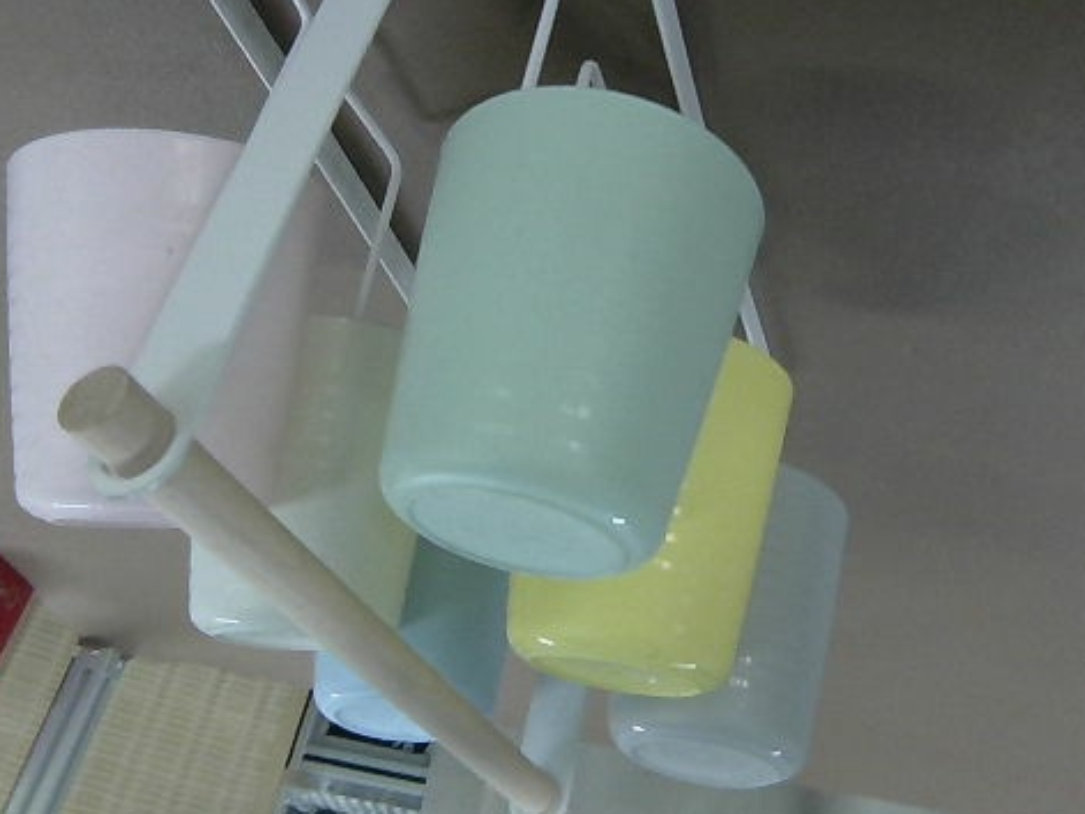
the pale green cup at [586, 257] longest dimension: 0.10m.
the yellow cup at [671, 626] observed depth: 0.24m.
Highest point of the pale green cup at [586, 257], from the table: 0.16m.
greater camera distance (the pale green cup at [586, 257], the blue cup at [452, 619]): The blue cup.
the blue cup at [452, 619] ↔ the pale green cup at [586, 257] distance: 0.15m.
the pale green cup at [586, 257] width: 0.06m.
